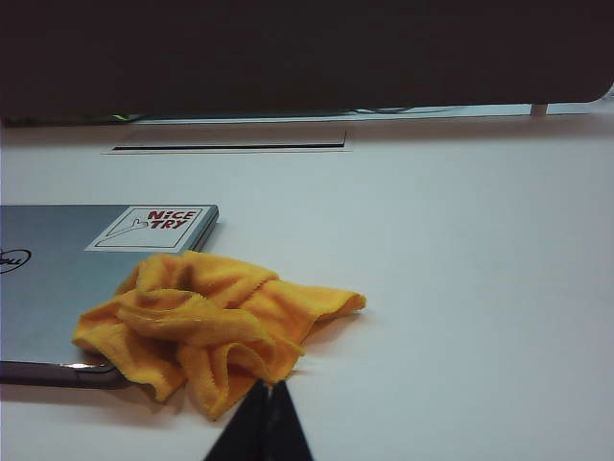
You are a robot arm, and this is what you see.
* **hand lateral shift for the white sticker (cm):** left: 14
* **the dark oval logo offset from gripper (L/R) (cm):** left: 26
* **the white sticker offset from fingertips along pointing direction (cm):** 30
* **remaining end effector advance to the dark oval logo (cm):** 25
